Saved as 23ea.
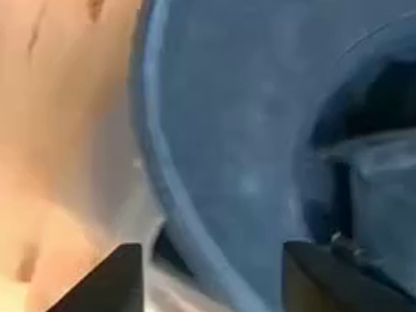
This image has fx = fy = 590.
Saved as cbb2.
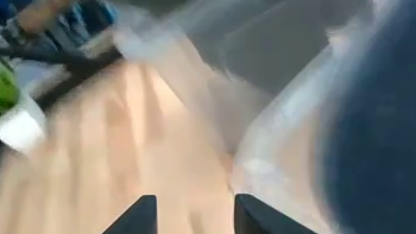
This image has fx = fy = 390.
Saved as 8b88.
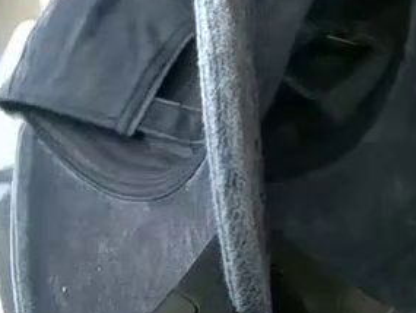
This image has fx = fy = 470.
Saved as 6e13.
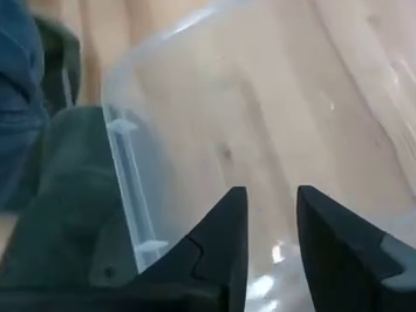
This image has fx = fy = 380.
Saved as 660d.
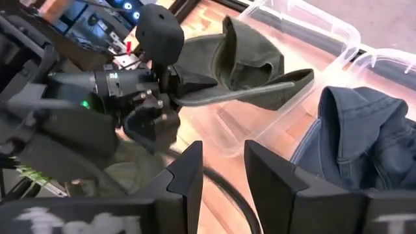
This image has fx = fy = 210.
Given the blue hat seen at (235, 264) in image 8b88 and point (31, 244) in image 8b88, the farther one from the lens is point (31, 244) in image 8b88.
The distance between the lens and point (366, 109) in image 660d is 24 centimeters.
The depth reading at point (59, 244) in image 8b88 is 18 centimeters.
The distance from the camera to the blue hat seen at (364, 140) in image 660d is 25 centimeters.
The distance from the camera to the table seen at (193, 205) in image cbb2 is 34 centimeters.
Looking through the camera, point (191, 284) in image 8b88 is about 7 centimeters away.
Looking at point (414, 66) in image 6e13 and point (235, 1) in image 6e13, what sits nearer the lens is point (414, 66) in image 6e13.
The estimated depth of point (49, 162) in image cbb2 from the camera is 55 centimeters.
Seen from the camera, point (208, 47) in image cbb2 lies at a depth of 29 centimeters.
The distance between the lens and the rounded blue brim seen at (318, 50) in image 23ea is 19 centimeters.
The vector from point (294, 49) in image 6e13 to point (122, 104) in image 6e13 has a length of 21 centimeters.
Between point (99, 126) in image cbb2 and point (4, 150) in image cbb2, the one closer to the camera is point (99, 126) in image cbb2.
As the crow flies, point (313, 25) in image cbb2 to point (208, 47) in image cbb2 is 8 centimeters.
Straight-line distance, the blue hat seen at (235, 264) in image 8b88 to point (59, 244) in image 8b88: 12 centimeters.
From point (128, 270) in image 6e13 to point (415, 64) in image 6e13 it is 32 centimeters.
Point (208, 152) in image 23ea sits 16 centimeters from the camera.
